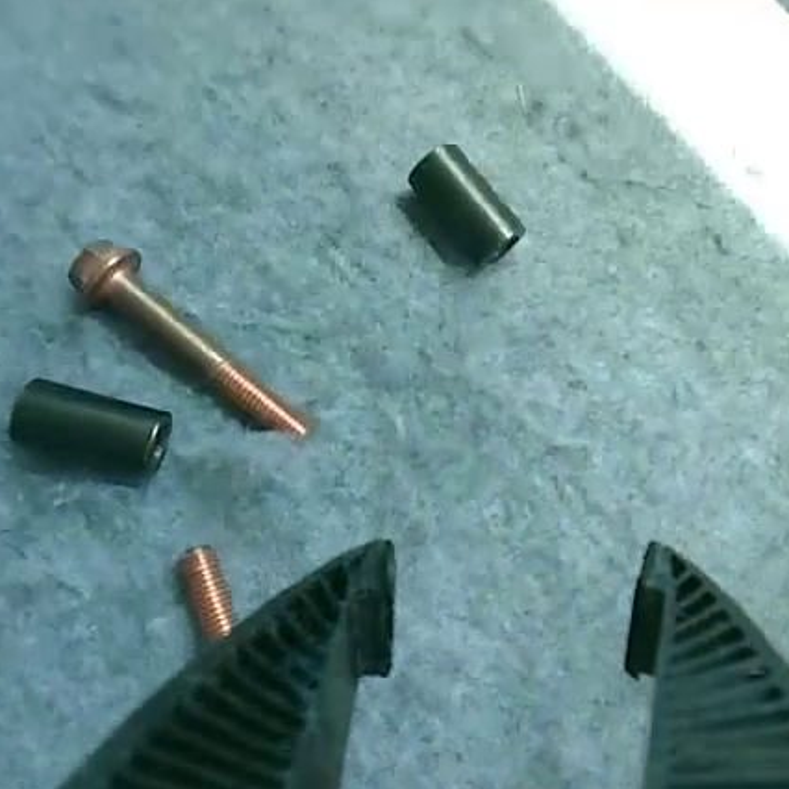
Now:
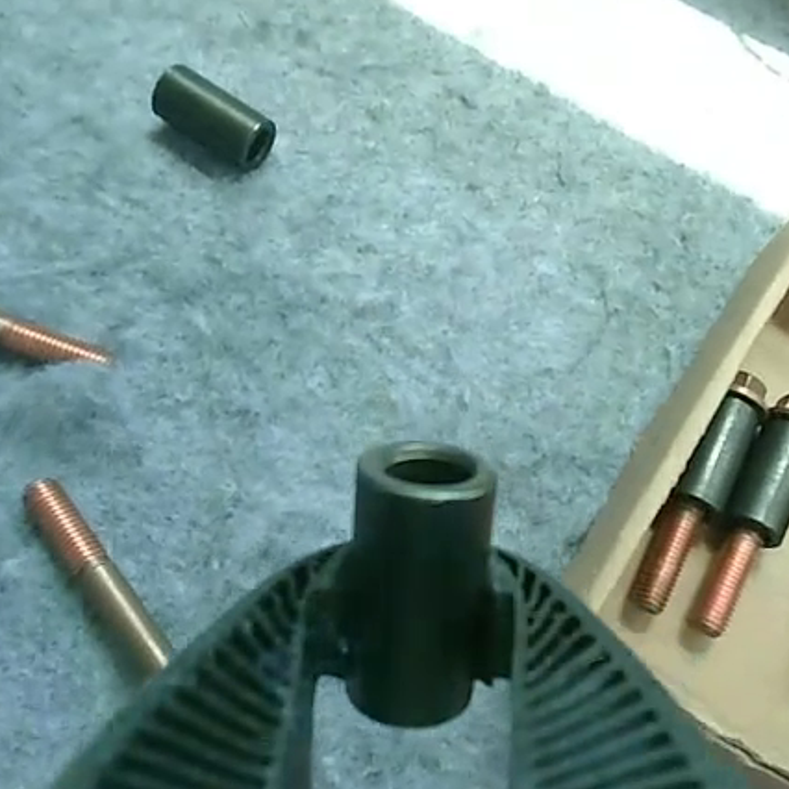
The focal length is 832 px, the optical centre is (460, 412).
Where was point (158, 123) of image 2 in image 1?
[407, 190]
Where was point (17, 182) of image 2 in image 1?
[256, 218]
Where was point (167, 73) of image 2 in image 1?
[435, 151]
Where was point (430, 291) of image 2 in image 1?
[628, 449]
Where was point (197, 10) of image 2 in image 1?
[476, 74]
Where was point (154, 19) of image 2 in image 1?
[433, 72]
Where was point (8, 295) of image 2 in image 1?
[221, 338]
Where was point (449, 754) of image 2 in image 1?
out of view
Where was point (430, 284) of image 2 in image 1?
[630, 441]
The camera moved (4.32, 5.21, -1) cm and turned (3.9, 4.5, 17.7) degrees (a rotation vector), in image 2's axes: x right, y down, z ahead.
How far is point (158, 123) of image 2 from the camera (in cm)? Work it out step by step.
Same point in image 1: (407, 190)
Lens distortion: small
With the camera's turn undone = (407, 190) rotated by (-3.9, -4.5, -17.7) degrees = (287, 283)
Parallax in y = 283 - 123 = 160 px
Pixels from centre = 283 - 412 = -129 px
Depth = (focal length * move down - pixels from centre * move ahead) / parallax = (832 * 5.21 - (-129) * (-1)) / 160 = (4334.72 - 129) / 160 = 4205.72 / 160 = 26.3 cm
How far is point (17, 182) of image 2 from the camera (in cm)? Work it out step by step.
Same point in image 1: (256, 218)
Lens distortion: small
With the camera's turn undone = (256, 218) rotated by (-3.9, -4.5, -17.7) degrees = (147, 354)
Parallax in y = 354 - 182 = 172 px
Pixels from centre = 354 - 412 = -58 px
Depth = (focal length * move down - pixels from centre * move ahead) / parallax = (832 * 5.21 - (-58) * (-1)) / 172 = (4334.72 - 58) / 172 = 4276.72 / 172 = 24.9 cm
